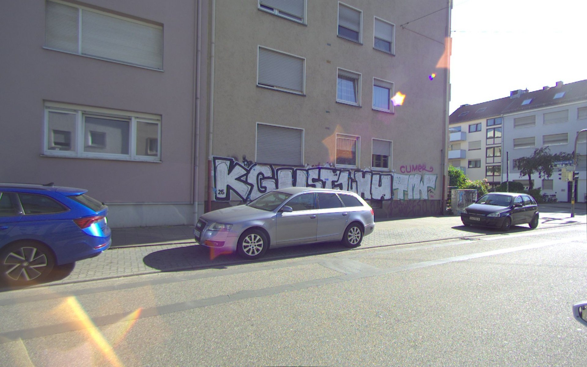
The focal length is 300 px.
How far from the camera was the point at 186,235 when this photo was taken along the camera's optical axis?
26.3 feet

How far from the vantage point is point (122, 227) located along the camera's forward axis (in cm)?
882

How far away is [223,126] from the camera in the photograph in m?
10.5

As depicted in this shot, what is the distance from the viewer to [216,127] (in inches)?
410

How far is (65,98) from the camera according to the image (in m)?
8.22

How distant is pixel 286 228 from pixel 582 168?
45.9m

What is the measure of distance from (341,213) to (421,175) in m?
10.0

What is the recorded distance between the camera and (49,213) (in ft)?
15.7

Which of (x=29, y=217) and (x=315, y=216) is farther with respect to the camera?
(x=315, y=216)

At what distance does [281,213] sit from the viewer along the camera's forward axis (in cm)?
681

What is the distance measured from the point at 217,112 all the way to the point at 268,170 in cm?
274

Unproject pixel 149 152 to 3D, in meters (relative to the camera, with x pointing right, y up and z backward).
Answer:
(-4.63, 1.02, -9.56)

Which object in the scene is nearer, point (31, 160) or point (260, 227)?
point (260, 227)

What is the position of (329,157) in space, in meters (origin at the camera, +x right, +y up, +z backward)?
(1.42, 1.14, -12.87)

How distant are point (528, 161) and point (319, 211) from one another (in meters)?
36.9

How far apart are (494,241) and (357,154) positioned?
21.3ft

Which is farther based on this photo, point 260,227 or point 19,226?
point 260,227

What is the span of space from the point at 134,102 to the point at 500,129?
49956 mm

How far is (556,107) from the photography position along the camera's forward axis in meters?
38.7

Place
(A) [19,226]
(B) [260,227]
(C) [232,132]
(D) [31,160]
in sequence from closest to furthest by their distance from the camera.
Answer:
(A) [19,226], (B) [260,227], (D) [31,160], (C) [232,132]

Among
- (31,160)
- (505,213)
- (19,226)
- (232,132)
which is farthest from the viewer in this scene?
(505,213)

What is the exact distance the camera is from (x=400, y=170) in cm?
1517

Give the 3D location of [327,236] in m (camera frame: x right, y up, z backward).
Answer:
(0.80, -1.21, -7.47)
